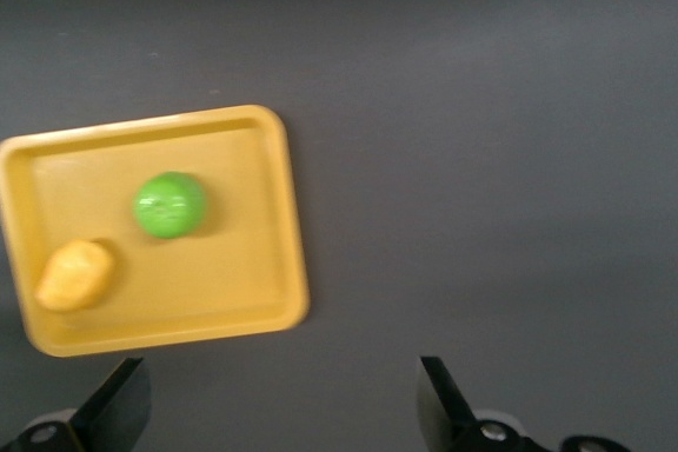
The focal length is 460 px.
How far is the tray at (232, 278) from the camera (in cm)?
52.7
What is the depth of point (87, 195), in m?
0.537
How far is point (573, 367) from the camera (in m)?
0.582
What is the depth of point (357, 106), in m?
0.529
